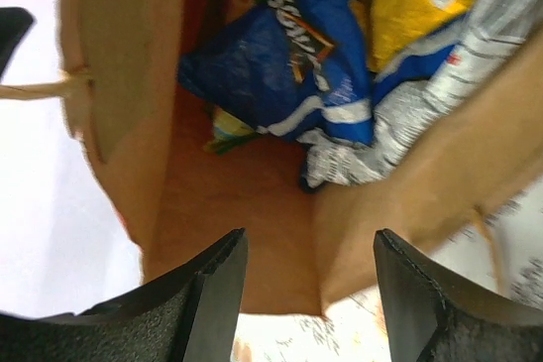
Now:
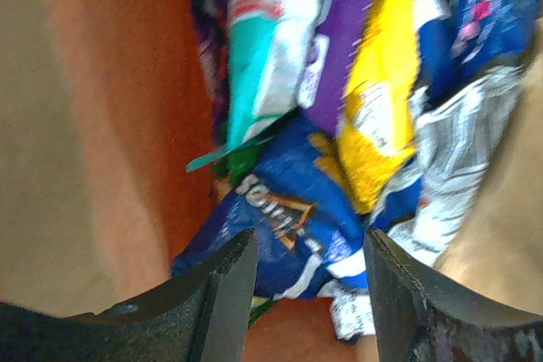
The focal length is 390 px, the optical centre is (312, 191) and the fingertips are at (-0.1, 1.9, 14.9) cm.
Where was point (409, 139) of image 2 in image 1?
out of view
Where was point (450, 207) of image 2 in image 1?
[473, 70]
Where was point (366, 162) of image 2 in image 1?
[409, 10]
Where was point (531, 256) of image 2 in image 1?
[523, 128]
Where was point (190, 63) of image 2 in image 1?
out of view
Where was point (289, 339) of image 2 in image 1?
[257, 175]
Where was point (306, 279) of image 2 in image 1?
[295, 121]
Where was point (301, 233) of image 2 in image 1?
[317, 66]
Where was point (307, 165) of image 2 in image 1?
[341, 3]
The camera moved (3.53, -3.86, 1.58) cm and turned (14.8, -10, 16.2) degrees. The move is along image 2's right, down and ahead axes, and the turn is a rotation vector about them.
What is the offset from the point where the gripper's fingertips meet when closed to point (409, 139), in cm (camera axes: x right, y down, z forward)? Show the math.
In image 1: out of view, so can't triangulate
Estimated depth ≈ 13.1 cm
Right of the camera = (x − centre x) × depth ÷ focal length = (409 − 312) × 13.1 ÷ 390 = 3.3 cm
Down from the camera = (y − centre y) × depth ÷ focal length = (139 − 191) × 13.1 ÷ 390 = -1.7 cm
Offset = (right, down, depth) − fingertips = (3.3, -1.7, 13.1) − (-0.1, 1.9, 14.9) = (3.4, -3.6, -1.8) cm
Between the fingers? no
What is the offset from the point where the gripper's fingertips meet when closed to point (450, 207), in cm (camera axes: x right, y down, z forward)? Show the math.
In image 1: (473, 70)
Lens distortion: small
Without the rotation = (473, 70) rotated by (-14.8, 10, -16.2) degrees = (517, 118)
Shift in y = 118 − 207 = -89 px
Pixels from centre = 118 − 191 = -73 px
Depth = (focal length × move down − pixels from centre × move ahead) ÷ shift = (390 × (-3.86) − (-73) × 1.58) ÷ (-89) = (-1505.4 − (-115.34)) ÷ (-89) = -1390.06 ÷ (-89) = 15.6 cm
Right of the camera = (x − centre x) × depth ÷ focal length = (450 − 312) × 15.6 ÷ 390 = 5.5 cm
Down from the camera = (y − centre y) × depth ÷ focal length = (207 − 191) × 15.6 ÷ 390 = 0.6 cm
Offset = (right, down, depth) − fingertips = (5.5, 0.6, 15.6) − (-0.1, 1.9, 14.9) = (5.6, -1.3, 0.7) cm
Between the fingers? no
